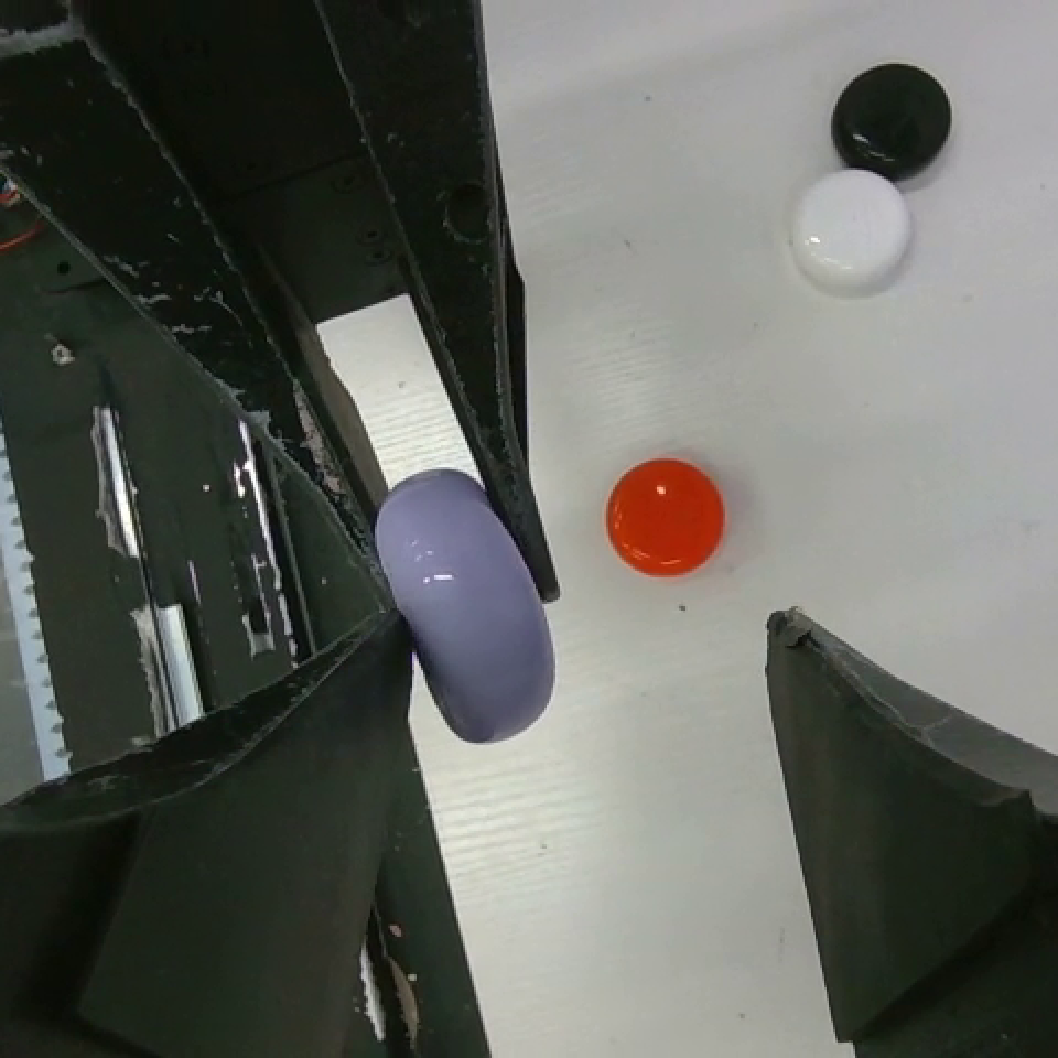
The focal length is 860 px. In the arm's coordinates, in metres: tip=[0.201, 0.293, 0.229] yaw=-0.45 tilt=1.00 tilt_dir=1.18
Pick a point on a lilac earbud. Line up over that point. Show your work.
Lilac earbud: at (459, 578)
Going straight down, the gripper lands at: (635, 628)
Offset right in the picture ≈ -0.020 m
Offset up in the picture ≈ 0.008 m
Picture right, in the arm's axes = (cos(yaw), sin(yaw)) = (cos(-0.45), sin(-0.45)) = (0.900, -0.435)
Picture up, in the arm's axes = (-sin(yaw), cos(yaw)) = (0.435, 0.900)
Move = offset right × picture right + offset up × picture up = -0.020 × (0.900, -0.435) + 0.008 × (0.435, 0.900) = (-0.015, 0.016) m
New position = tip + move = (0.201, 0.293) + (-0.015, 0.016) = (0.186, 0.309) m
Distance to move = √((-0.015)² + 0.016²) = 0.022 m
Lined up already (within 0.02 m)? 0.022 ≥ 0.02, so no
